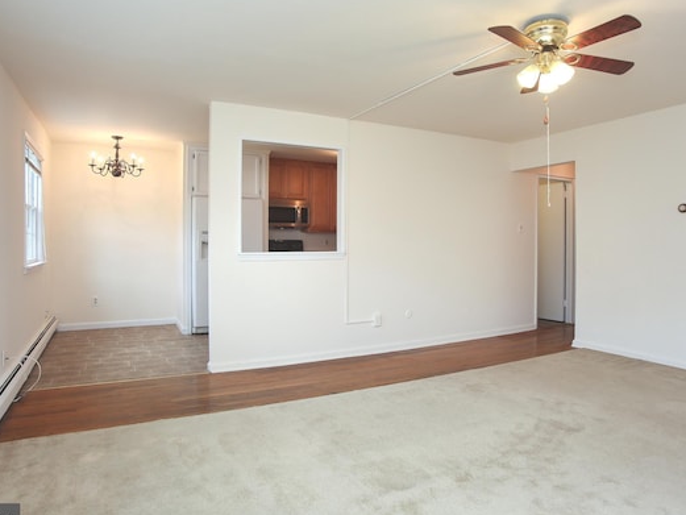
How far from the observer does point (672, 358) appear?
4263 millimetres

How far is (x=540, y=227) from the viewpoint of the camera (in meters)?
7.06

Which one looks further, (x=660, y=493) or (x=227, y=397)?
(x=227, y=397)

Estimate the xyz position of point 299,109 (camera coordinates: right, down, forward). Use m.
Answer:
(-0.43, -1.47, 4.33)

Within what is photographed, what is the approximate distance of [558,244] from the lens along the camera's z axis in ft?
22.3

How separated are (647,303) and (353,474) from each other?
3839 millimetres

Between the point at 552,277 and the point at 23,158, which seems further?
the point at 552,277

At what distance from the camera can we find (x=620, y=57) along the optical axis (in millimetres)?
3021

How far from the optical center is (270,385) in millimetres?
3777

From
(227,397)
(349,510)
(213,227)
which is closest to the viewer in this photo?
(349,510)

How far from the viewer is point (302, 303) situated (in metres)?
4.54

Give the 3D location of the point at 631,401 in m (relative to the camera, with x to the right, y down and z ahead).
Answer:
(2.22, 1.10, 3.33)

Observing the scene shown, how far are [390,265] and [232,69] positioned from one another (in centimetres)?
267

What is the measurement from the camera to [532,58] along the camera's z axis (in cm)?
287

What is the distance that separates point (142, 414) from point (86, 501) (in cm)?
109

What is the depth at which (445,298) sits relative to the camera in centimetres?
537

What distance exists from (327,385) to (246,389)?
2.21 ft

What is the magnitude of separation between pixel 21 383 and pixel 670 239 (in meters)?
6.06

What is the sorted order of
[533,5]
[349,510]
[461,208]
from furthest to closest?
[461,208] > [533,5] > [349,510]

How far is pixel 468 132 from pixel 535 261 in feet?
7.12

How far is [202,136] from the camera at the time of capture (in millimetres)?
5430

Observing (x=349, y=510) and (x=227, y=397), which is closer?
(x=349, y=510)

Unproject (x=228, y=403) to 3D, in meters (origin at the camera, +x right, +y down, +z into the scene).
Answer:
(-0.86, 1.10, 3.33)
